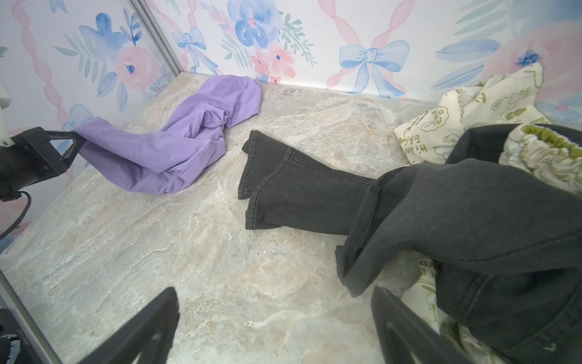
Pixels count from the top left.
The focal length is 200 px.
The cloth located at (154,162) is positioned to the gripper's left.
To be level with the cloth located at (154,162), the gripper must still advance 0.338 m.
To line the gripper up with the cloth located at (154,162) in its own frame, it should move 0.248 m left and 0.070 m down.
